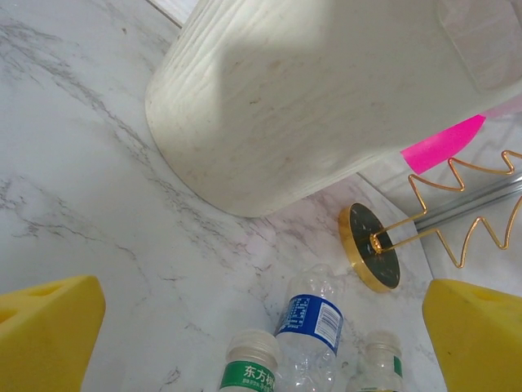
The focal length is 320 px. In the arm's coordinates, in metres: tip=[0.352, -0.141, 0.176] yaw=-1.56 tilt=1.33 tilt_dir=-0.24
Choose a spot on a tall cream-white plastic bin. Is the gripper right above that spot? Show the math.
Tall cream-white plastic bin: at (276, 97)
Going straight down, the gripper lands at: (67, 373)
Error right in the image ≈ 0.034 m
Error up in the image ≈ 0.168 m
Image right, in the arm's axes = (cos(yaw), sin(yaw)) = (cos(-1.56), sin(-1.56)) = (0.011, -1.000)
Image up, in the arm's axes = (-sin(yaw), cos(yaw)) = (1.000, 0.011)
Move = error right * image right + error up * image up = 0.034 * (0.011, -1.000) + 0.168 * (1.000, 0.011) = (0.168, -0.032) m
New position = tip + move = (0.352, -0.141) + (0.168, -0.032) = (0.520, -0.173) m
Length of the move = sqrt(0.168^2 + (-0.032)^2) = 0.171 m
Lined up (within 0.02 m)? 0.171 >= 0.02, so no
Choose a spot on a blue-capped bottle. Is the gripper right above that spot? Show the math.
Blue-capped bottle: at (311, 326)
Going straight down, the gripper lands at: (67, 373)
Error right in the image ≈ 0.169 m
Error up in the image ≈ 0.056 m
Image right, in the arm's axes = (cos(yaw), sin(yaw)) = (cos(-1.56), sin(-1.56)) = (0.011, -1.000)
Image up, in the arm's axes = (-sin(yaw), cos(yaw)) = (1.000, 0.011)
Move = error right * image right + error up * image up = 0.169 * (0.011, -1.000) + 0.056 * (1.000, 0.011) = (0.058, -0.168) m
New position = tip + move = (0.352, -0.141) + (0.058, -0.168) = (0.410, -0.309) m
Length of the move = sqrt(0.058^2 + (-0.168)^2) = 0.178 m
Lined up (within 0.02 m)? 0.178 >= 0.02, so no
